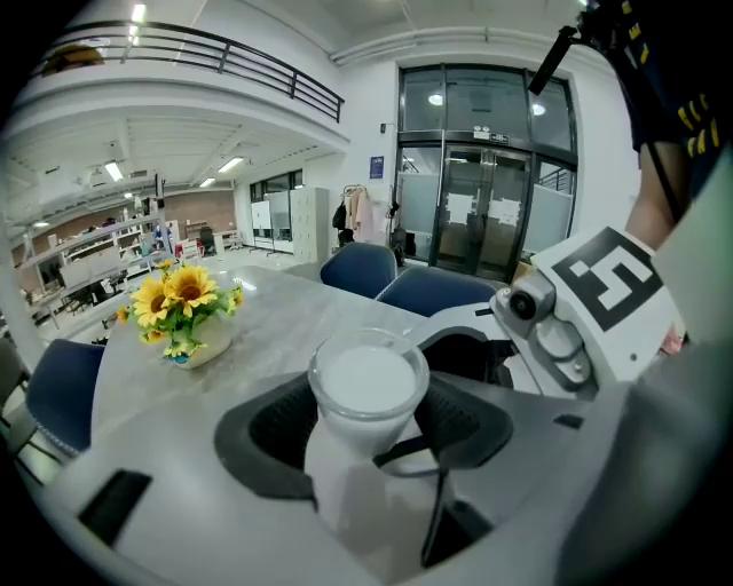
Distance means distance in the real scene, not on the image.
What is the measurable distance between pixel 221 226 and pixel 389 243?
6552 millimetres

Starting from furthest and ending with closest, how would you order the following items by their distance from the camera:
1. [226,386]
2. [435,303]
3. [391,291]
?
[391,291], [435,303], [226,386]

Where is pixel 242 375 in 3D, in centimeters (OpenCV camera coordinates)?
(-20.4, 14.4, 23.1)

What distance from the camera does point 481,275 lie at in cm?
308.6

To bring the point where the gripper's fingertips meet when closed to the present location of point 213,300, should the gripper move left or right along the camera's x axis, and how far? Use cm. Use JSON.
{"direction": "left", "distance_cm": 25.9}

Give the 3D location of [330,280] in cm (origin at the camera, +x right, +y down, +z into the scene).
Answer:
(-19.1, -4.3, 90.6)

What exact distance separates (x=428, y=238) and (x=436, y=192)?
927mm

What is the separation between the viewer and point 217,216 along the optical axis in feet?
16.58

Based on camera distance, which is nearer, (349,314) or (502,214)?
(349,314)

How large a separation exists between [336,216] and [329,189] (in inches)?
39.32

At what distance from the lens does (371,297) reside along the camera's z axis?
80.7 cm

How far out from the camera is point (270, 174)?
4.44 meters

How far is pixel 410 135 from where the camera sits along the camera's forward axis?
268.9cm

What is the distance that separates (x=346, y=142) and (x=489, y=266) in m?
3.92

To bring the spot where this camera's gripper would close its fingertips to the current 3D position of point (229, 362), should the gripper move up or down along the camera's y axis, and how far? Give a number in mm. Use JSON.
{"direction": "down", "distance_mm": 79}

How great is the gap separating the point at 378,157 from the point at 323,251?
2425 millimetres

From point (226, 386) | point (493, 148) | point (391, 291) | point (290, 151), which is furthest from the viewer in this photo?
point (290, 151)

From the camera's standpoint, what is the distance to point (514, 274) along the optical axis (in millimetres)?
2651

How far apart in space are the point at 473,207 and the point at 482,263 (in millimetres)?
1095

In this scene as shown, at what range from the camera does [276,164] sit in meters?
4.16

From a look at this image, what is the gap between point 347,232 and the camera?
11.168 ft

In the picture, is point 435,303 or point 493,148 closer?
point 435,303

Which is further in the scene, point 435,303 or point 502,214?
point 502,214

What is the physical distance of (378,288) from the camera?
794 mm

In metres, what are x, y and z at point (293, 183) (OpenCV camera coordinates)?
(-2.138, -3.120, 4.423)

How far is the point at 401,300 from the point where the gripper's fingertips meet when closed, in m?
0.43

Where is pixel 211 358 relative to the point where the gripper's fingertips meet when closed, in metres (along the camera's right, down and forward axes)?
(-0.298, 0.077, 0.136)
